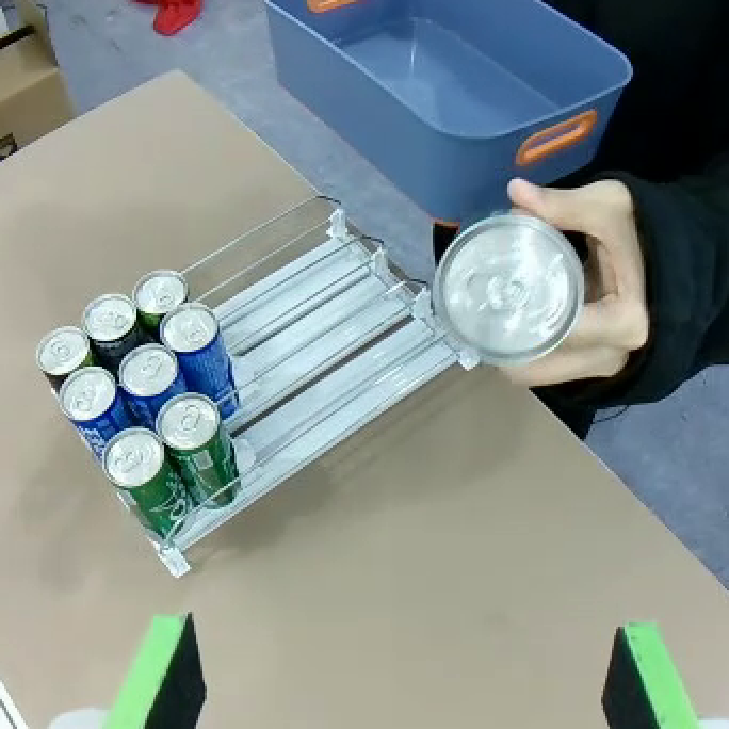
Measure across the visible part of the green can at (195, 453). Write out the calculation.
Real span ≈ 4.8 cm
Endpoints: (176, 462), (229, 440)
Span in pixels = sqrt((229 - 176)^2 + (462 - 440)^2) = 57 px
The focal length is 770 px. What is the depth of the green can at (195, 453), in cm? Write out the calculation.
Distance from the camera = focal length * real span / span in pixels = 770 * 4.8 / 57 = 64.8 cm
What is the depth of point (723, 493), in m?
1.700
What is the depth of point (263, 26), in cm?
244.6
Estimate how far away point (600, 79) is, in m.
0.557
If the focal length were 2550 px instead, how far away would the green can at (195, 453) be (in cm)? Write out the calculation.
Distance from the camera = focal length * real span / span in pixels = 2550 * 4.8 / 57 = 214.7 cm
